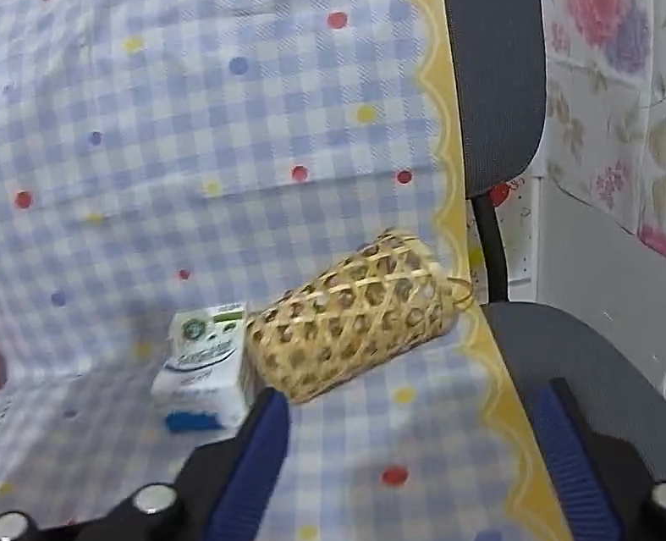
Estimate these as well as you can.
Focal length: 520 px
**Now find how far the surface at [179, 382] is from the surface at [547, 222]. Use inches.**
23.5

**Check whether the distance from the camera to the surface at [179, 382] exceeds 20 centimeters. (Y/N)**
Y

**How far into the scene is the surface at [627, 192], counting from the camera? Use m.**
0.536

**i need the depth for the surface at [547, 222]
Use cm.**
73.5

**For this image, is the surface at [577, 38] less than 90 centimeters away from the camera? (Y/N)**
Y

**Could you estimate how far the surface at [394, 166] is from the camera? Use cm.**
40.3

